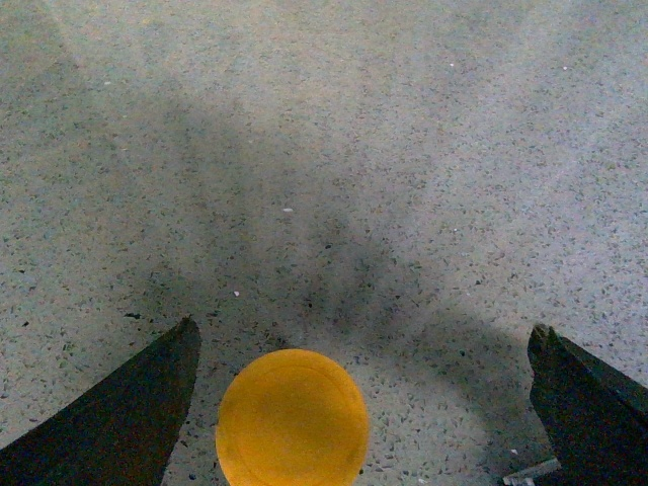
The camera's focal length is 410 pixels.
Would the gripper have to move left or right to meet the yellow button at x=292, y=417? Left.
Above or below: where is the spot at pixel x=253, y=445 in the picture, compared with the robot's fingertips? Below.
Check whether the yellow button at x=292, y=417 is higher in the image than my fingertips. No.
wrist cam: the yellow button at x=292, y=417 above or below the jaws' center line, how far Down: 0.010 m.
